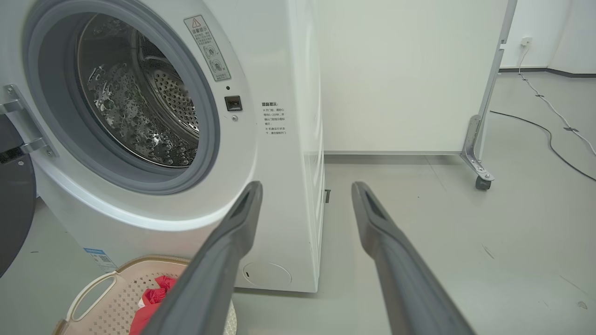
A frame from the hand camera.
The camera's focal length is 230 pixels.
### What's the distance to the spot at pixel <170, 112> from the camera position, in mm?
711 millimeters

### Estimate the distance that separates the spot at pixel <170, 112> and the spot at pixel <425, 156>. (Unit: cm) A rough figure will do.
102 centimeters

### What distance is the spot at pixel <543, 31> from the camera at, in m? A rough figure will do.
1.97 meters

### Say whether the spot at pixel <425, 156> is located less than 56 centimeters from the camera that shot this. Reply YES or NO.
NO

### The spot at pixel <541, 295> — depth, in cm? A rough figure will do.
46 centimeters

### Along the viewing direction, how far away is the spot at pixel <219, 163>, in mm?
362 millimeters

